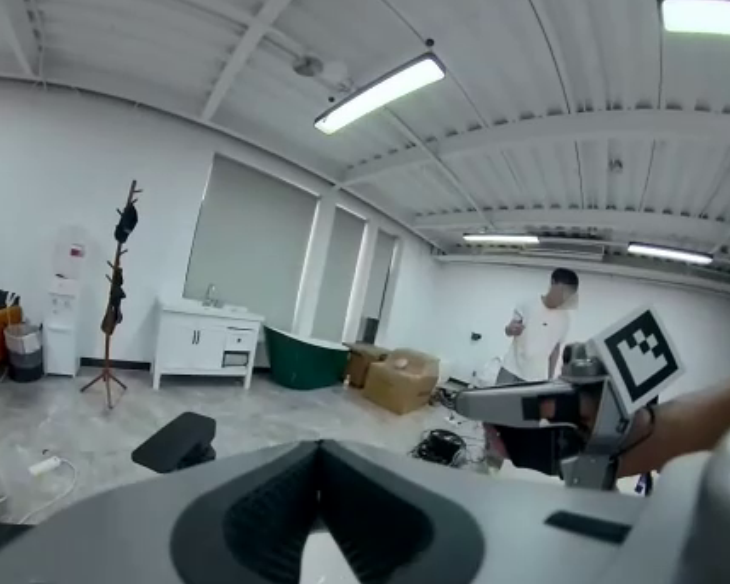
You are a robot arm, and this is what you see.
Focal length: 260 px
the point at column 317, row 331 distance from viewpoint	3.55 m
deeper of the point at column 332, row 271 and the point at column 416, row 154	The point at column 332, row 271
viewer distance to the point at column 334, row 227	3.59 m
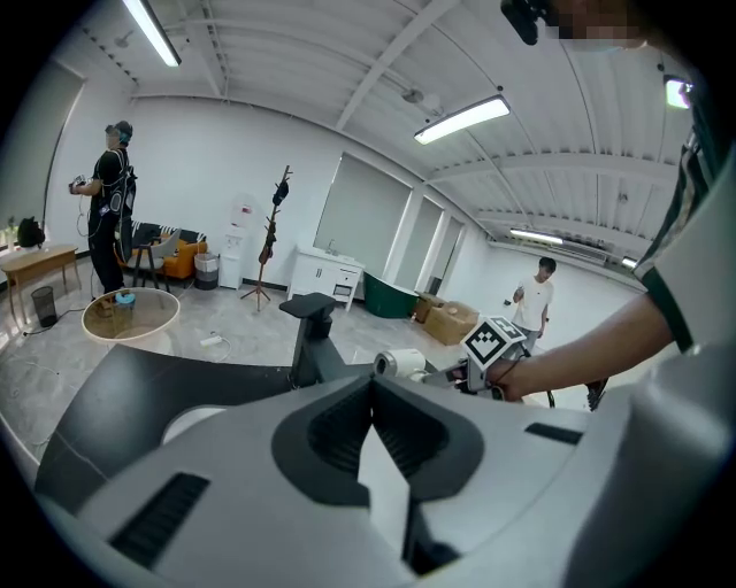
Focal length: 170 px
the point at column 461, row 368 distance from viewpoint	0.27 m
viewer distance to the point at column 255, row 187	1.95 m
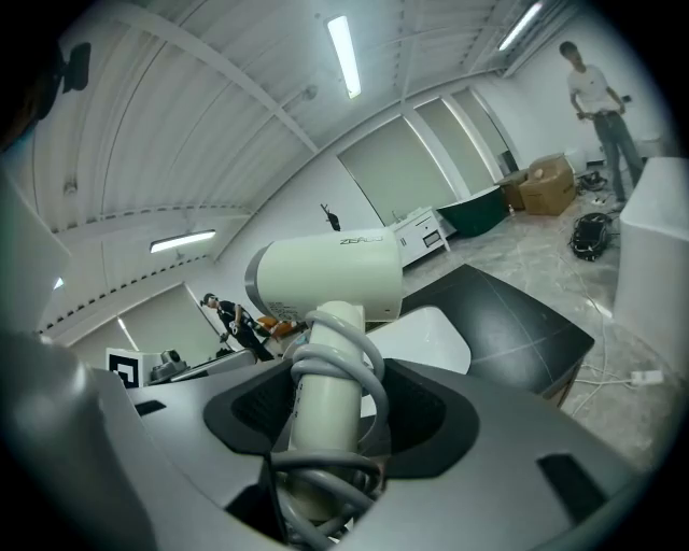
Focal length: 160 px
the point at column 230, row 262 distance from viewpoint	3.59 m
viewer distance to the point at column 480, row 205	1.84 m
